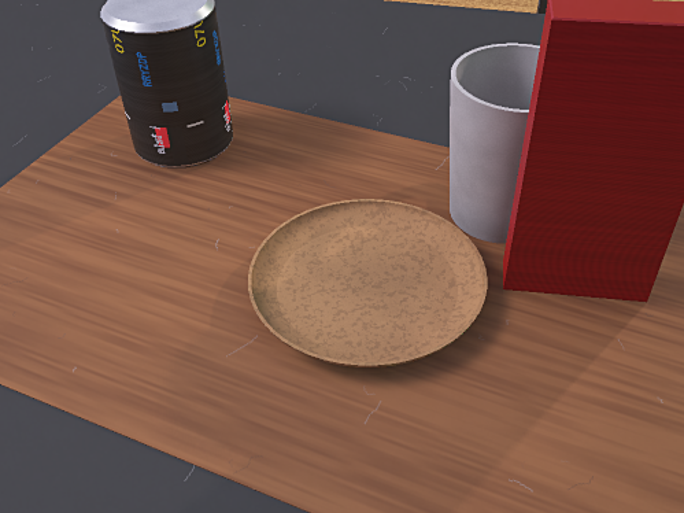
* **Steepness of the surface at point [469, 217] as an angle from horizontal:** 85 deg
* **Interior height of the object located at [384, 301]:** 1.0 cm
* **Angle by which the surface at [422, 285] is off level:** 0 deg
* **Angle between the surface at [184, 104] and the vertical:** 0 deg
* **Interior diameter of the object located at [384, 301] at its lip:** 13.5 cm
